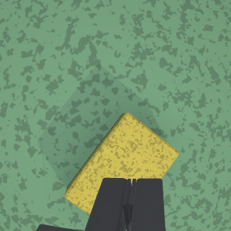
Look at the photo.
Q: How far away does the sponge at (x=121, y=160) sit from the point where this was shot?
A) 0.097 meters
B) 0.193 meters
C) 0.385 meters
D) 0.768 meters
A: B) 0.193 meters
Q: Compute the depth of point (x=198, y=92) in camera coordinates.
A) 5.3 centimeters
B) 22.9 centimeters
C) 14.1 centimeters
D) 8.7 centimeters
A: B) 22.9 centimeters
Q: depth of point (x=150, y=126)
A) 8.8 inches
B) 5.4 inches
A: A) 8.8 inches
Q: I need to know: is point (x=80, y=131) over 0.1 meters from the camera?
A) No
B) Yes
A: B) Yes
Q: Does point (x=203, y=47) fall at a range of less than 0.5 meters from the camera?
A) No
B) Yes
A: B) Yes
